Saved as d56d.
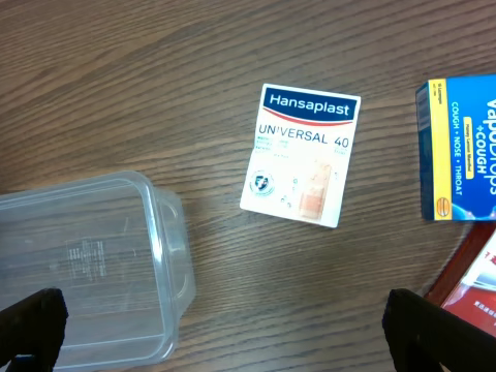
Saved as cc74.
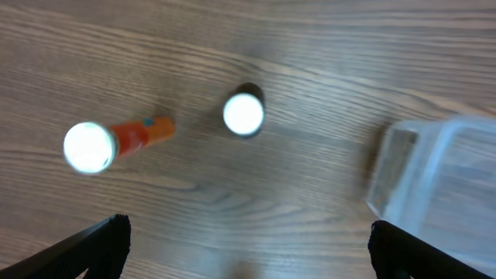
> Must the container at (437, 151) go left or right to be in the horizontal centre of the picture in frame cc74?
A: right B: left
B
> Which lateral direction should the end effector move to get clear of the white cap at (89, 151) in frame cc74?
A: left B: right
B
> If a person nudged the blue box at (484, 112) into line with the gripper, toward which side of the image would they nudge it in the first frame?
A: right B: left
B
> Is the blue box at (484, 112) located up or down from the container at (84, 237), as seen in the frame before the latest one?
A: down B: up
B
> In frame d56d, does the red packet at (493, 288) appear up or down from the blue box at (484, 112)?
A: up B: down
B
